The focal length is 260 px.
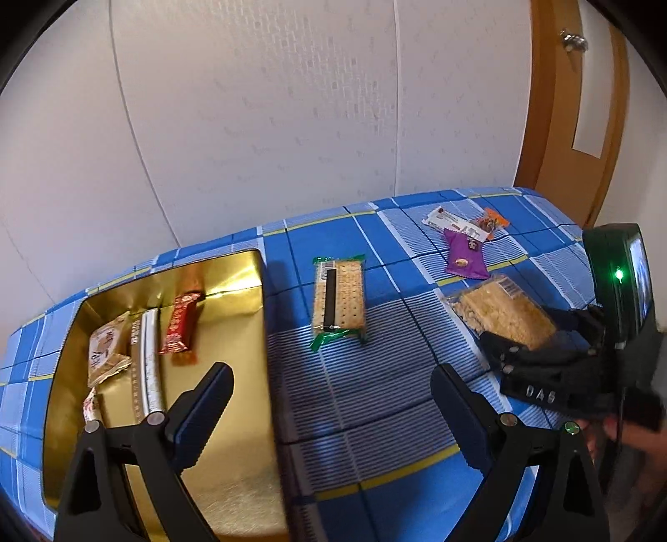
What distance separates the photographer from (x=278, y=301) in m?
0.26

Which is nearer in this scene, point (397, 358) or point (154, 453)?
point (154, 453)

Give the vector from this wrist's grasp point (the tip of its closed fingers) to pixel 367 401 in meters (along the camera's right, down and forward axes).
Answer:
(0.029, 0.052, 0.056)

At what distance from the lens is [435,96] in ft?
1.01

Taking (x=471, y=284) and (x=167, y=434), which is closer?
(x=167, y=434)

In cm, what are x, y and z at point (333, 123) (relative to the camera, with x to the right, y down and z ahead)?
(0.3, -24.3, 31.5)

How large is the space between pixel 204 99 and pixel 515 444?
16.18 inches

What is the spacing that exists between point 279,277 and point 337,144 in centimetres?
22.3

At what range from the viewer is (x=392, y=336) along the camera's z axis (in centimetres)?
22.4

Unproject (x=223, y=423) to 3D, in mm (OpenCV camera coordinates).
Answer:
(-90, 110, 179)

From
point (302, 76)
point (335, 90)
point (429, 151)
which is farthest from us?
point (429, 151)

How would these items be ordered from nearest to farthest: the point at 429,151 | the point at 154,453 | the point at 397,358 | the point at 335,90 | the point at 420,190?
1. the point at 154,453
2. the point at 397,358
3. the point at 335,90
4. the point at 429,151
5. the point at 420,190

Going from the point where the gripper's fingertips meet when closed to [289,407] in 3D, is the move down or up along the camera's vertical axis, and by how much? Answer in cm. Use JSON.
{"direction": "down", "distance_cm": 5.8}

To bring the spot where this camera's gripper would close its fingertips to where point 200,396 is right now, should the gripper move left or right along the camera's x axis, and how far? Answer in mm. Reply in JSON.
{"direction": "left", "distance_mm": 49}

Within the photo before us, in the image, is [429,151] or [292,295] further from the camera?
[429,151]

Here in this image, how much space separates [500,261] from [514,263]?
2.5 cm

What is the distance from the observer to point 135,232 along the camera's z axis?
323 mm

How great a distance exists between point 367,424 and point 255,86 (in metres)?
0.40

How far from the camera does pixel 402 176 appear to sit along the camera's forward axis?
1.351 ft

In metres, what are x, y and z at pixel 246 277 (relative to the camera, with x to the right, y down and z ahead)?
(-0.091, -0.015, 0.265)

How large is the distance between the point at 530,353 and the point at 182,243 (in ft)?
1.54

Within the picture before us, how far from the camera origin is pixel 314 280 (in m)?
0.28

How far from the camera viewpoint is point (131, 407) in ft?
0.60

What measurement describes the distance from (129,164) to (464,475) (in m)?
0.52

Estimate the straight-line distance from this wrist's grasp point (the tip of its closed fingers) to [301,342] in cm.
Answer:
10.3

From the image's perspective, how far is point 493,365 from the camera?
0.18 metres

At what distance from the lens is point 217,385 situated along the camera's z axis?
0.09 metres
